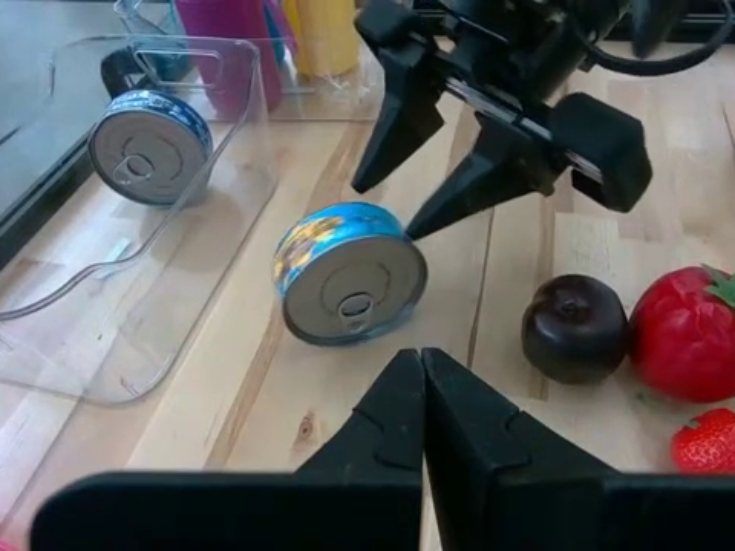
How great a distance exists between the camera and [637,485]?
0.035 meters

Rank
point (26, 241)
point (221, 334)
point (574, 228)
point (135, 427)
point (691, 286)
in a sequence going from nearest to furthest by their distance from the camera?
point (691, 286), point (135, 427), point (221, 334), point (574, 228), point (26, 241)

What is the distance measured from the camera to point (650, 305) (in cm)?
25.2

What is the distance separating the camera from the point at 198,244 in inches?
14.96

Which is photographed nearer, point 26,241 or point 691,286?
point 691,286

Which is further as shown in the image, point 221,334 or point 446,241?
point 446,241

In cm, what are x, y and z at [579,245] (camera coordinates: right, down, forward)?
(14.8, -2.1, 34.2)

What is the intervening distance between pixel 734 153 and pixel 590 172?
25.5 cm

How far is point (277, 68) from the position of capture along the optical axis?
0.469 meters

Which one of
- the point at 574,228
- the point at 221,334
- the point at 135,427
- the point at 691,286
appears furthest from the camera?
the point at 574,228

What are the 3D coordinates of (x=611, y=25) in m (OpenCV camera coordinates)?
(0.126, -0.129, 0.252)

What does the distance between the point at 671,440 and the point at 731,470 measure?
0.028m

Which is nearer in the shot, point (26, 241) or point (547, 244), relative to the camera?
point (547, 244)

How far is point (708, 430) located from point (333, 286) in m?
0.193

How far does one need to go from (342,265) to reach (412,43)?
0.442 ft

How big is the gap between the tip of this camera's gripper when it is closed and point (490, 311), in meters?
0.215

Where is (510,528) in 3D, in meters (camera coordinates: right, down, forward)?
(0.016, 0.029, 0.055)

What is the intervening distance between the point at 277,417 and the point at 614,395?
0.188 meters

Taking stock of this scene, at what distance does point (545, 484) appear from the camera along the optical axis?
0.155ft

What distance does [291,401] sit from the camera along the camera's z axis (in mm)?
286

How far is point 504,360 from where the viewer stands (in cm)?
28.9

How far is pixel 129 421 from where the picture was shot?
0.944 feet

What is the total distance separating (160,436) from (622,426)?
0.831 ft

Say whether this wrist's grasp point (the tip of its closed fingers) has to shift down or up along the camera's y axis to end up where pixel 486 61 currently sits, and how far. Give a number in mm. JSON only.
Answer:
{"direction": "up", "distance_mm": 130}

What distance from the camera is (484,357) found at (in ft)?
0.959

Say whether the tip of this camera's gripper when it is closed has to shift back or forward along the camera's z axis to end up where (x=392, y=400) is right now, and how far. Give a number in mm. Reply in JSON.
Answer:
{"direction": "back", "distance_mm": 31}

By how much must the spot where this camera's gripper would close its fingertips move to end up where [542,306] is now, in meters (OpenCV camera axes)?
(0.079, -0.004, 0.148)
